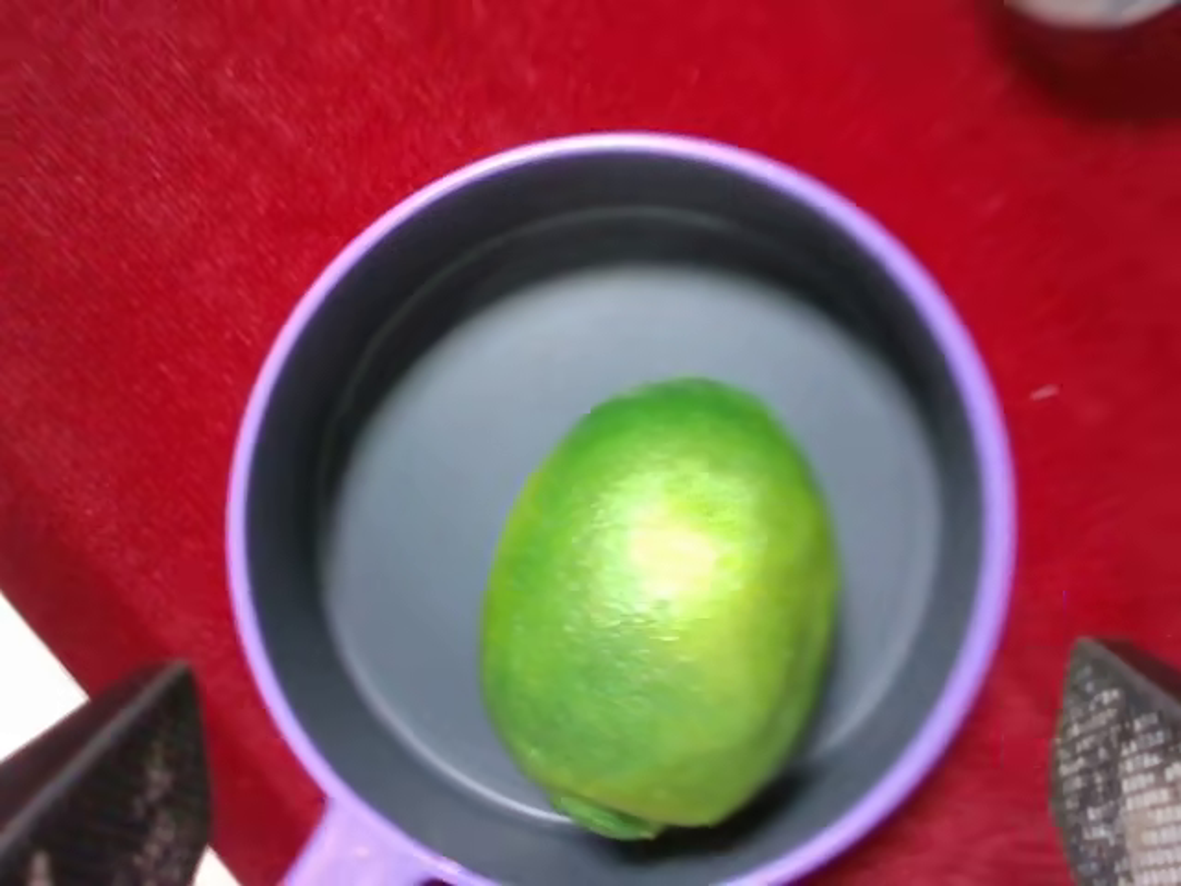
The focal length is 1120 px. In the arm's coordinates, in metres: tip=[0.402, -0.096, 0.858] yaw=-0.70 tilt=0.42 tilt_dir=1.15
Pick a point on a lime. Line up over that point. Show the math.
Lime: pixel (656, 598)
Going straight down, the gripper lands at: (644, 630)
Offset right in the image ≈ 0.002 m
Offset up in the image ≈ 0.006 m
Image right, in the arm's axes = (cos(yaw), sin(yaw)) = (cos(-0.70), sin(-0.70)) = (0.765, -0.644)
Image up, in the arm's axes = (-sin(yaw), cos(yaw)) = (0.644, 0.765)
Move = offset right × image right + offset up × image up = 0.002 × (0.765, -0.644) + 0.006 × (0.644, 0.765) = (0.005, 0.003) m
New position = tip + move = (0.402, -0.096) + (0.005, 0.003) = (0.407, -0.093) m
Distance to move = √(0.005² + 0.003²) = 0.006 m
Lined up to begin with (within 0.02 m)? 0.006 < 0.02, so yes
